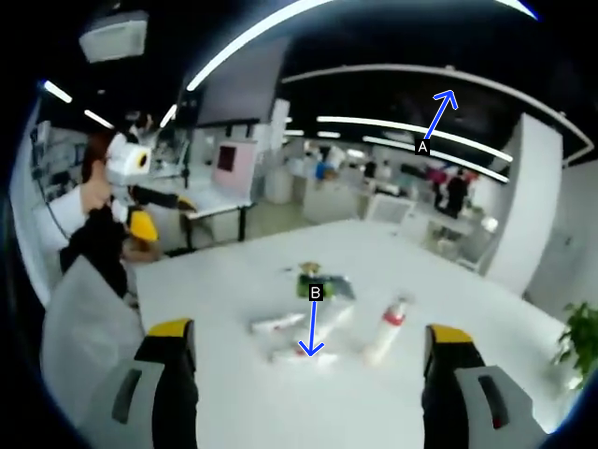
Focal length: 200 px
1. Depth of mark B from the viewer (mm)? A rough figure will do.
302 millimetres.
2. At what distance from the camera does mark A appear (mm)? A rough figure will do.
I'd say 1945 millimetres.
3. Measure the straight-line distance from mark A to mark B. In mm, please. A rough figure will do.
3724 millimetres or so.
